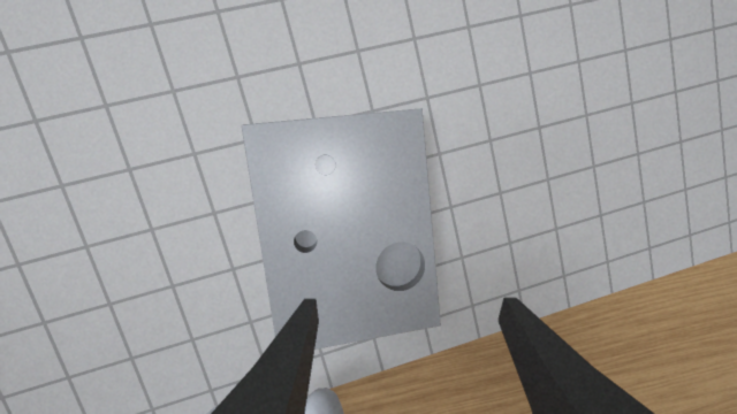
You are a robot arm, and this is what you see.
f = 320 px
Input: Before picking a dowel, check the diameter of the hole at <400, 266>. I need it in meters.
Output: roughly 0.024 m
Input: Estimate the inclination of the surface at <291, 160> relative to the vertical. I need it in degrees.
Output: roughly 90°
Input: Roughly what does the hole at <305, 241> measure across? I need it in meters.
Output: roughly 0.010 m
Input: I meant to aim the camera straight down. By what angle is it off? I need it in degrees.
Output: roughly 11°
